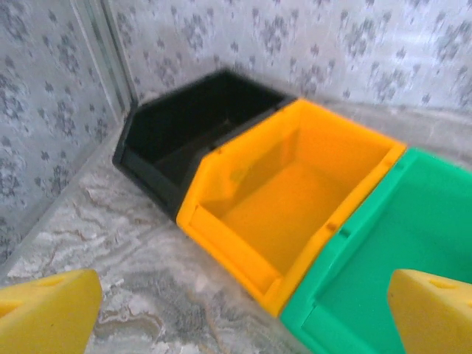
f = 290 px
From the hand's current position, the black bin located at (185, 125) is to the left.
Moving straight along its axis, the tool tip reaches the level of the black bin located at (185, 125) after 29.4 centimeters.
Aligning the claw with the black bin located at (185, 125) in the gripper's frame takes 7.4 centimeters to the left and 2.9 centimeters down.
